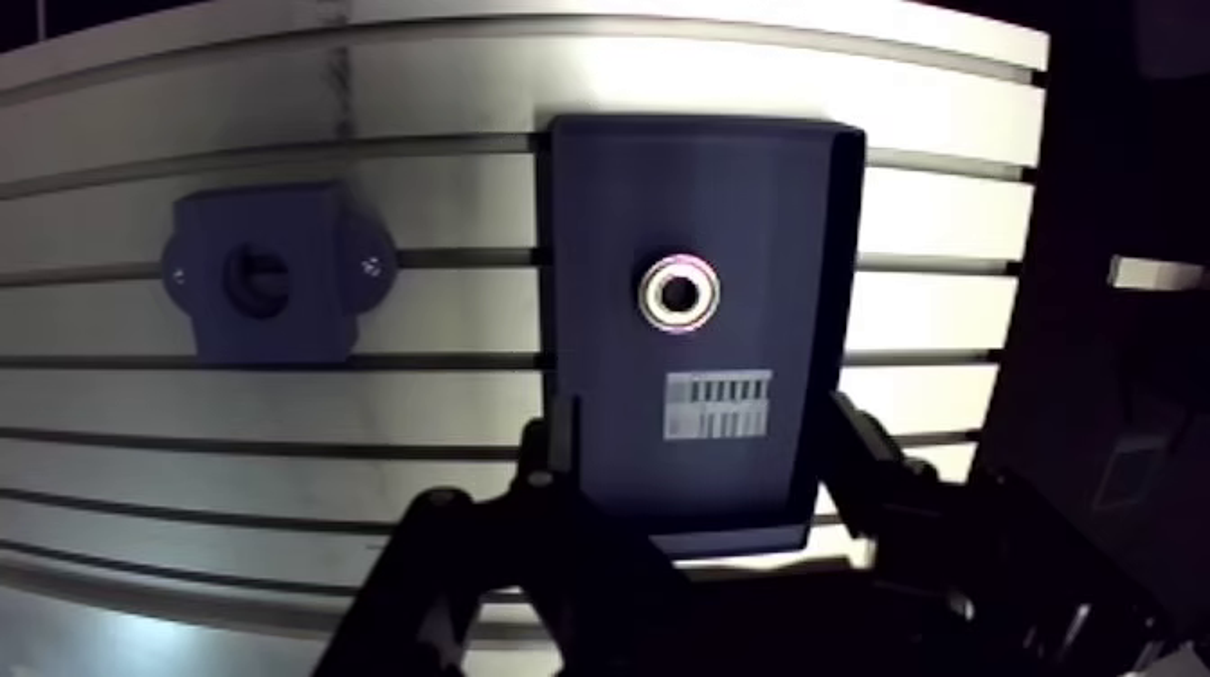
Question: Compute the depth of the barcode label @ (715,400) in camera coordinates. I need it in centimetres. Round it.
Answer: 32

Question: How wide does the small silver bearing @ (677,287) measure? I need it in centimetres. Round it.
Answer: 4

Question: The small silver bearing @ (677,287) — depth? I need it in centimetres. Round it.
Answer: 30

